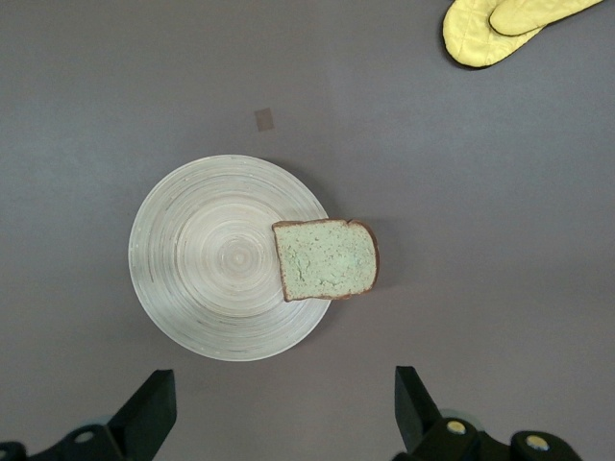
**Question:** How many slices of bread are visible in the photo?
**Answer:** There is one slice of bread.

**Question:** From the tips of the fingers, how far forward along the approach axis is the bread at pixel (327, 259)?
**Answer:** Roughly 34.2 centimetres.

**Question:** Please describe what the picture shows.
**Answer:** The picture shows a slice of bread resting over the right edge of a round cream plate on a grey surface, with yellow quilted mitts at the top right and two black gripper parts at the bottom.

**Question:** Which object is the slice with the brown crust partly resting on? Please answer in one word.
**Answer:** Plate

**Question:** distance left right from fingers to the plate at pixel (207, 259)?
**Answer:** 14.6 centimetres to the left.

